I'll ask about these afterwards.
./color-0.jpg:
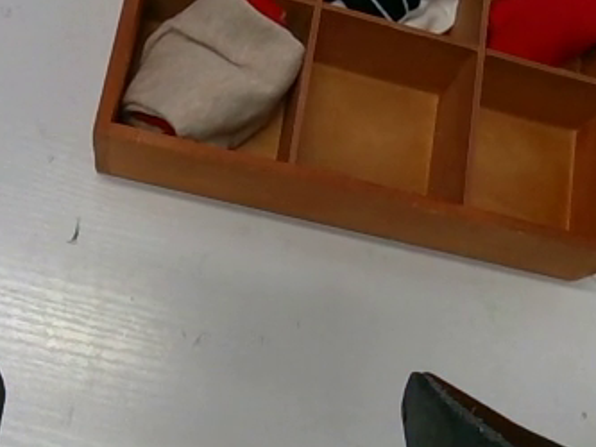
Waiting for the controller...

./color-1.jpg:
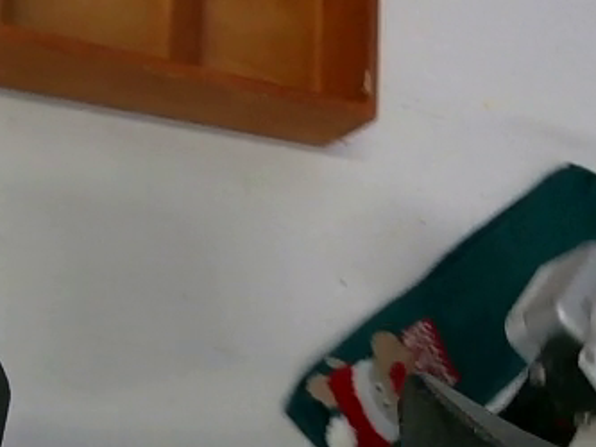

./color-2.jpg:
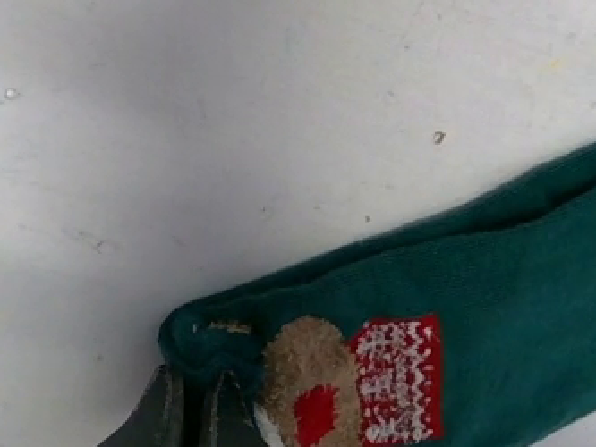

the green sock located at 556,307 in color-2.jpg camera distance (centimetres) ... 18.5
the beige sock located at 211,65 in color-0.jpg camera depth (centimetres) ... 32.6
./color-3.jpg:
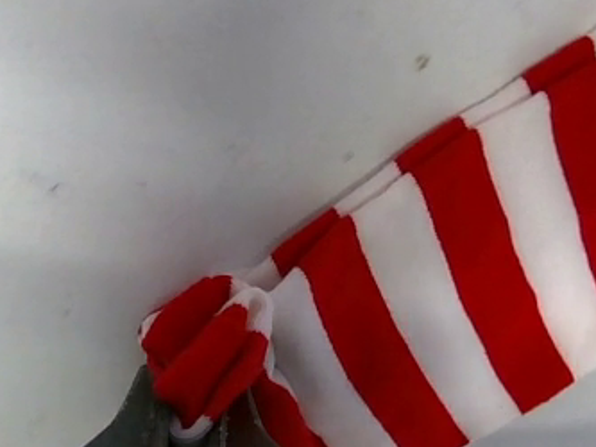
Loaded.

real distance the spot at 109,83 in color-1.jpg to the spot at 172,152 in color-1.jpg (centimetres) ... 4.9
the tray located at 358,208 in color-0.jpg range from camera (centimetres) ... 34.5
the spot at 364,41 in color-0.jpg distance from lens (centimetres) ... 36.8
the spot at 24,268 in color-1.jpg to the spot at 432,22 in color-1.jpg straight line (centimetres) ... 27.5
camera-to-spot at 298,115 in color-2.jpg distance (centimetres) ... 14.2
